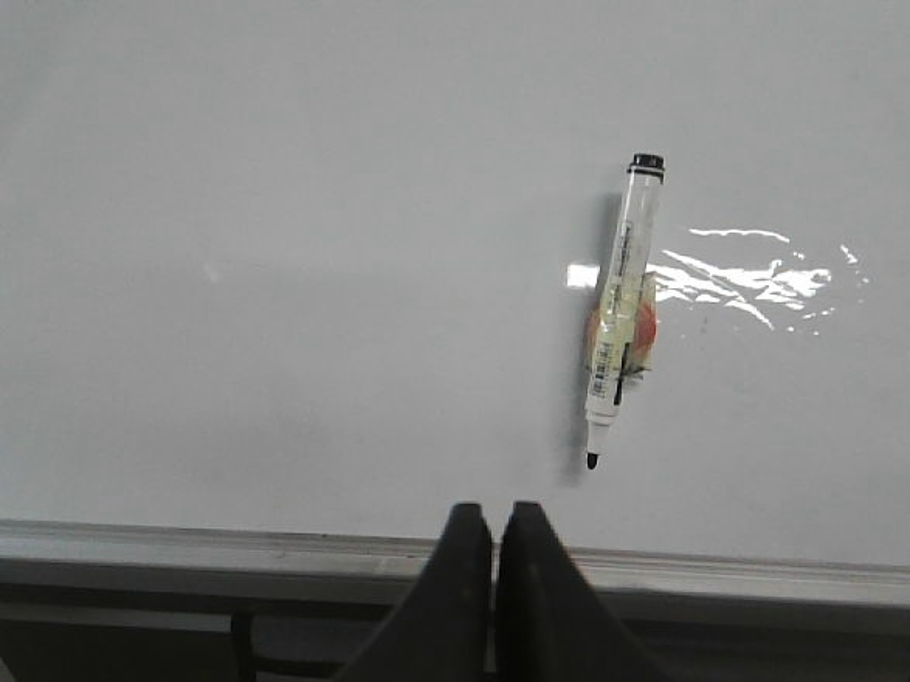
The horizontal and vertical correction to target the marker located at (645, 171) is 6.6cm right and 2.6cm up.
Along where the gripper points, the separation between its tips and the marker located at (645, 171) is 22.8cm.
